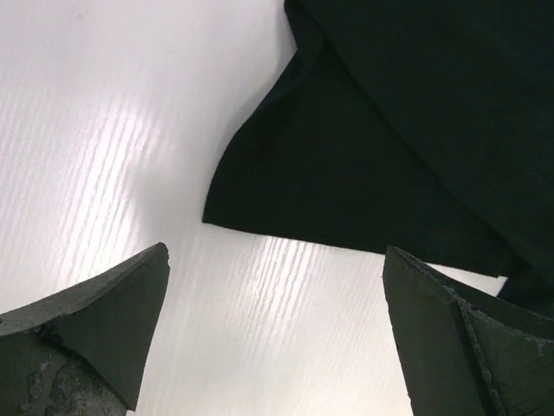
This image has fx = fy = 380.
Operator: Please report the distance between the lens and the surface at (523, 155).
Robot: 25.5 centimeters
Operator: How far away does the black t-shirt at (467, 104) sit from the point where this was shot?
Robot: 24.0 centimeters
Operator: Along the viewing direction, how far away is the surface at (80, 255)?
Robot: 20.3 centimeters
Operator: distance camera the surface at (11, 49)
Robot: 18.1 centimeters
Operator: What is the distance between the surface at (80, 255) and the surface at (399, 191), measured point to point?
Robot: 19.3 centimeters
